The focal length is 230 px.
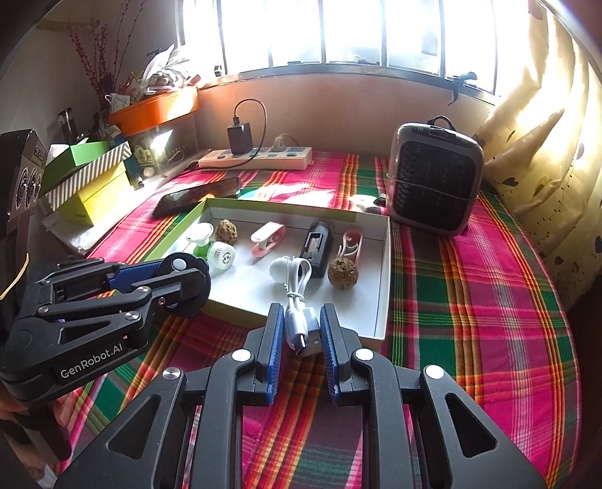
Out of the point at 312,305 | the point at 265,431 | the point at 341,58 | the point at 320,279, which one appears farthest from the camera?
the point at 341,58

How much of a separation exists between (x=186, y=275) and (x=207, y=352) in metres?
0.082

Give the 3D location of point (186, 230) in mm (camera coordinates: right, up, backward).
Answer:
(-142, 28, -267)

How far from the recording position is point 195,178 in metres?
0.453

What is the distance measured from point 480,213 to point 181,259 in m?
0.434

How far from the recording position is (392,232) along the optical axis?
27.5 centimetres

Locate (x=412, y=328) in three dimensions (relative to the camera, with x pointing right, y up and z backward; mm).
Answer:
(99, -67, -179)

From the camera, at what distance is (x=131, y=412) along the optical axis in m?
0.041

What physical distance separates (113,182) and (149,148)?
144 mm

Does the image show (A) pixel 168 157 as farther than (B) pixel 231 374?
Yes

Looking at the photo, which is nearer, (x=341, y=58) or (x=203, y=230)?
(x=203, y=230)

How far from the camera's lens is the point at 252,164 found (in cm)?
44.5

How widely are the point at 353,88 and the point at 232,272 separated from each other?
0.471 m

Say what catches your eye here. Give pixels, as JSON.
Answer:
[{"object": "white USB cable", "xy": [298, 289]}]

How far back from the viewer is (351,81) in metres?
0.408

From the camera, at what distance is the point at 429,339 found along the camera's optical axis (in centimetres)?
16.8

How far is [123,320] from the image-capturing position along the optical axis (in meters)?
0.074

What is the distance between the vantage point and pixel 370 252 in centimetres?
24.7
